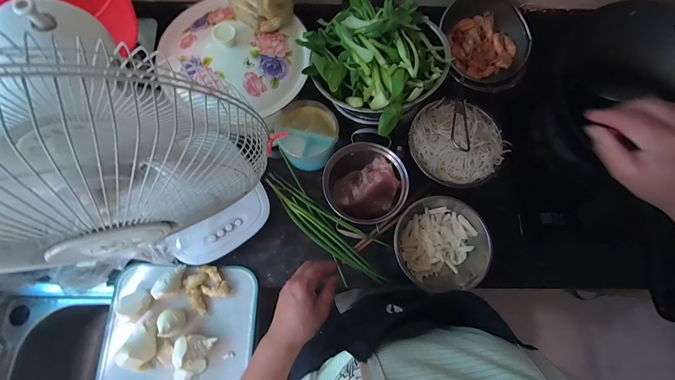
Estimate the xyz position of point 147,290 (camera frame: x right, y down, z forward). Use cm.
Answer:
(-36.3, 19.2, 56.1)

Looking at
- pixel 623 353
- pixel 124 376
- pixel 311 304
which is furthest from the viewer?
pixel 623 353

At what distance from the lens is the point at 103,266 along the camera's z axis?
1.865 ft

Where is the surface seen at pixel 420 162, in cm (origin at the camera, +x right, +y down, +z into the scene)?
(17.0, -5.7, 60.1)

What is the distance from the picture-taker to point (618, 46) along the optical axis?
59.7 cm

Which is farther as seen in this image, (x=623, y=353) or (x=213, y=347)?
(x=623, y=353)

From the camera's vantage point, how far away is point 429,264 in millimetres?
581

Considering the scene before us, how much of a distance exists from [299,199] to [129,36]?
41.1 centimetres

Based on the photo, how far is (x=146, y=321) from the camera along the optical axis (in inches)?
21.65

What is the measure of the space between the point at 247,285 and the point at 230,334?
91 millimetres

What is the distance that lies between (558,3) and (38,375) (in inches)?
52.52

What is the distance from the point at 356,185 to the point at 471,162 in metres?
0.235

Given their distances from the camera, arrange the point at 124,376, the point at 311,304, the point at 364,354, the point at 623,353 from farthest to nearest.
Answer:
the point at 623,353 > the point at 124,376 > the point at 311,304 > the point at 364,354

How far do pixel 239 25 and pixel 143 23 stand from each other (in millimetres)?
265

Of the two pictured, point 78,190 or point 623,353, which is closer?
point 78,190

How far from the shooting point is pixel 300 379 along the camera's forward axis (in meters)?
0.479

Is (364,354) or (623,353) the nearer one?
(364,354)

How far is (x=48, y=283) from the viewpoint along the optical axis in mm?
576

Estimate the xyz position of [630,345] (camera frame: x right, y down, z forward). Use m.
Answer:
(1.393, 0.741, 1.396)

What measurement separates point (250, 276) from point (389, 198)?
1.035 ft

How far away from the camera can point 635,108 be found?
29.0 cm

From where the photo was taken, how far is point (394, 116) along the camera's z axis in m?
0.428

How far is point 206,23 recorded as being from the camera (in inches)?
21.26
